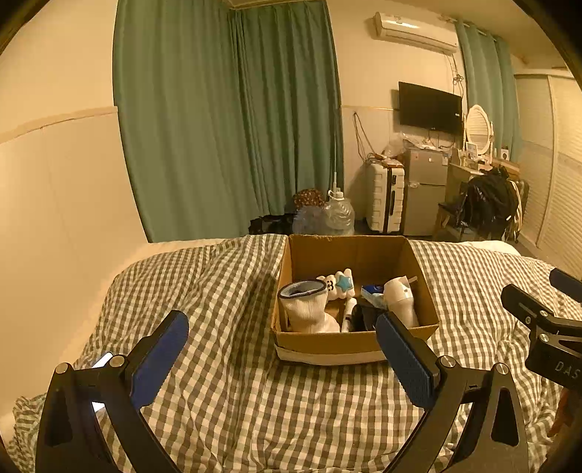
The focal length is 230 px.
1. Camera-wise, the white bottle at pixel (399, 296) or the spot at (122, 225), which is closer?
the white bottle at pixel (399, 296)
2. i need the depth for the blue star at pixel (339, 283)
378 millimeters
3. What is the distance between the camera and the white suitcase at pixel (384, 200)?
1783 millimeters
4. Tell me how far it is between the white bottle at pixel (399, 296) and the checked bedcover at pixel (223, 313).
262 millimeters
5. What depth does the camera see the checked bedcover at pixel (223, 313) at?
320 millimeters
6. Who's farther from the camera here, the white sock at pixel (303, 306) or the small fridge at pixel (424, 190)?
the small fridge
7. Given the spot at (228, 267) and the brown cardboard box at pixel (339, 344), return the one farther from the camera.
the spot at (228, 267)
